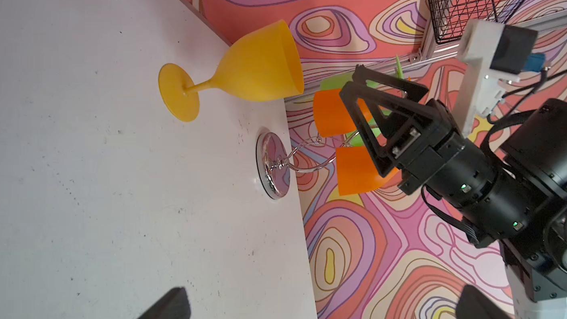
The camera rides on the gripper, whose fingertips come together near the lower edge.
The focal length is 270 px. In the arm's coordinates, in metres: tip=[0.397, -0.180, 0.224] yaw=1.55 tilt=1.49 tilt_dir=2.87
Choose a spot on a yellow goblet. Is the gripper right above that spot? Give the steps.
Yellow goblet: pixel (258, 72)
Going straight down, the gripper lands: left of the image
Offset right in the image ~ 0.023 m
Offset up in the image ~ 0.254 m
Image right, in the arm's axes = (cos(yaw), sin(yaw)) = (cos(1.55), sin(1.55)) = (0.021, 1.000)
Image up, in the arm's axes = (-sin(yaw), cos(yaw)) = (-1.000, 0.021)
Move = offset right * image right + offset up * image up = 0.023 * (0.021, 1.000) + 0.254 * (-1.000, 0.021) = (-0.254, 0.028) m
Goal = tip + move = (0.397, -0.180) + (-0.254, 0.028) = (0.143, -0.152) m
Distance to move = sqrt((-0.254)**2 + 0.028**2) = 0.256 m
Lined up (within 0.02 m)? 0.256 >= 0.02, so no
